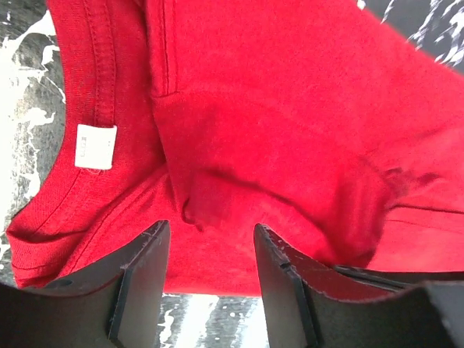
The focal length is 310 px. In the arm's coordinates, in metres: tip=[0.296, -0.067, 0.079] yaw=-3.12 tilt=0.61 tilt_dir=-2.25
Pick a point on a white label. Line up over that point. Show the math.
White label: at (95, 142)
Where the gripper would land: (178, 189)
Gap right in the image ≈ -0.045 m
Gap up in the image ≈ 0.034 m
Image right, in the arm's axes = (cos(yaw), sin(yaw)) = (cos(-3.12), sin(-3.12)) = (-1.000, -0.022)
Image up, in the arm's axes = (-sin(yaw), cos(yaw)) = (0.022, -1.000)
Move = gap right × image right + gap up × image up = -0.045 × (-1.000, -0.022) + 0.034 × (0.022, -1.000) = (0.046, -0.033) m
New position = tip + move = (0.296, -0.067) + (0.046, -0.033) = (0.342, -0.100) m
Length of the move = √(0.046² + (-0.033)²) = 0.057 m
Lined up already (within 0.02 m)? 0.057 ≥ 0.02, so no
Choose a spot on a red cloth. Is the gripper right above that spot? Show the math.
Red cloth: at (289, 116)
Where the gripper would land: (178, 189)
Gap right in the image ≈ 0.086 m
Gap up in the image ≈ 0.039 m
Image right, in the arm's axes = (cos(yaw), sin(yaw)) = (cos(-3.12), sin(-3.12)) = (-1.000, -0.022)
Image up, in the arm's axes = (-sin(yaw), cos(yaw)) = (0.022, -1.000)
Move = gap right × image right + gap up × image up = 0.086 × (-1.000, -0.022) + 0.039 × (0.022, -1.000) = (-0.085, -0.041) m
New position = tip + move = (0.296, -0.067) + (-0.085, -0.041) = (0.211, -0.108) m
Length of the move = √((-0.085)² + (-0.041)²) = 0.094 m
Lined up (within 0.02 m)? 0.094 ≥ 0.02, so no
